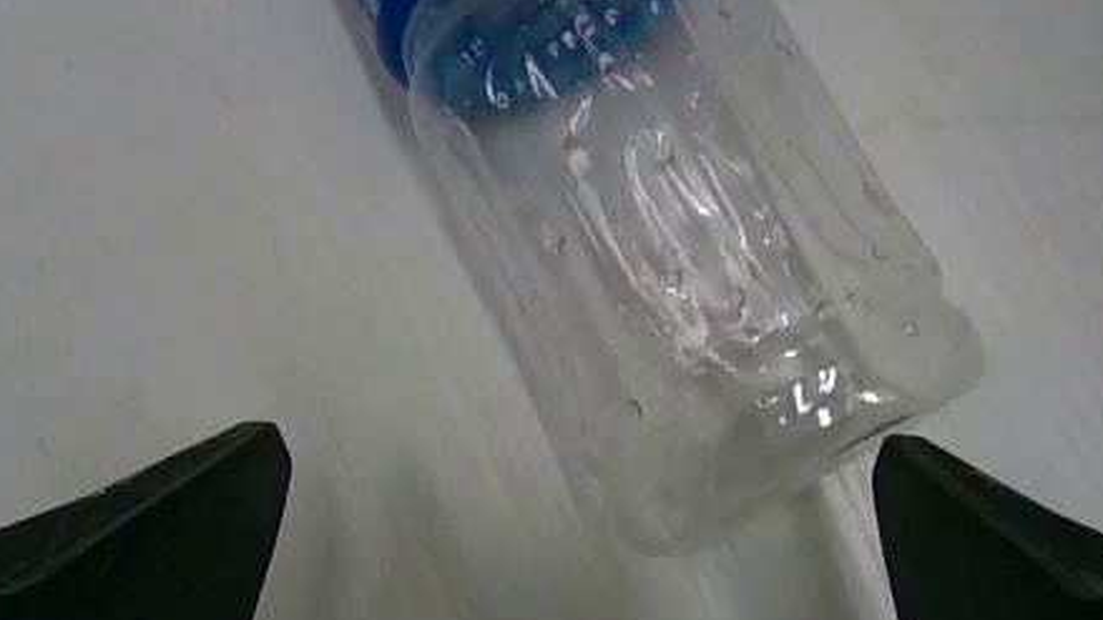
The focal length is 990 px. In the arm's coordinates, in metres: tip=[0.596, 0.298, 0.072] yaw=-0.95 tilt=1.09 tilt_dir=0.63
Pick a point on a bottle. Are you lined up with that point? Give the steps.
Bottle: pixel (644, 161)
Spot straight below the gripper: (592, 481)
Error right in the image ≈ 0.011 m
Error up in the image ≈ 0.065 m
Image right, in the arm's axes = (cos(yaw), sin(yaw)) = (cos(-0.95), sin(-0.95)) = (0.582, -0.813)
Image up, in the arm's axes = (-sin(yaw), cos(yaw)) = (0.813, 0.582)
Move = error right · image right + error up · image up = 0.011 · (0.582, -0.813) + 0.065 · (0.813, 0.582) = (0.059, 0.029) m
New position = tip + move = (0.596, 0.298) + (0.059, 0.029) = (0.655, 0.327) m
Length of the move = √(0.059² + 0.029²) = 0.066 m
Lined up (within 0.02 m)? 0.066 ≥ 0.02, so no
